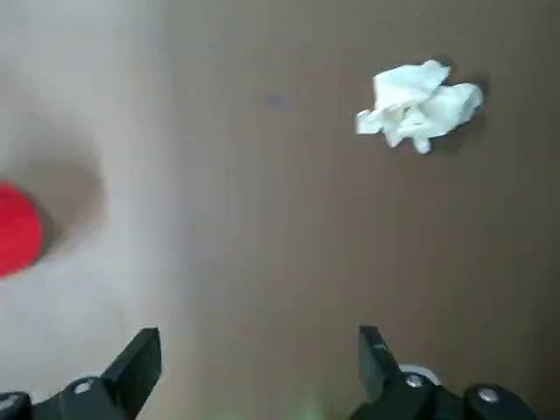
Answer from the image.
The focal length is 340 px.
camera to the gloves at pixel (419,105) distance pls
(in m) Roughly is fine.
Maybe 0.59 metres.

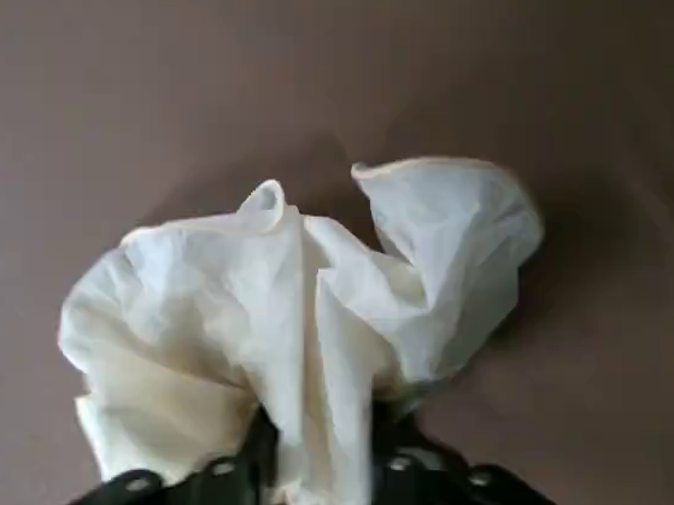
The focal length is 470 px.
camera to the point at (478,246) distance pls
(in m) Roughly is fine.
Maybe 0.12 metres.

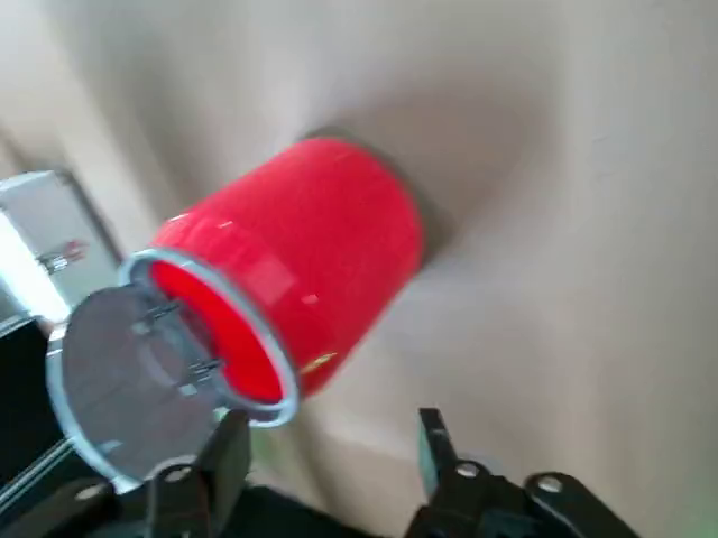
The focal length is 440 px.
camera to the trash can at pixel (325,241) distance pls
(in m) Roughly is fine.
Maybe 0.30 metres.

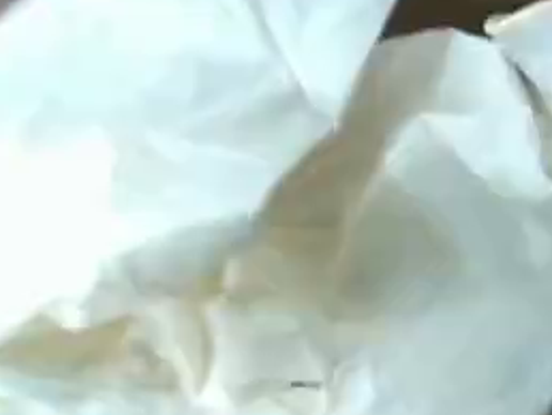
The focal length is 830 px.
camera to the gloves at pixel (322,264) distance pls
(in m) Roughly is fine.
Maybe 0.18 metres.

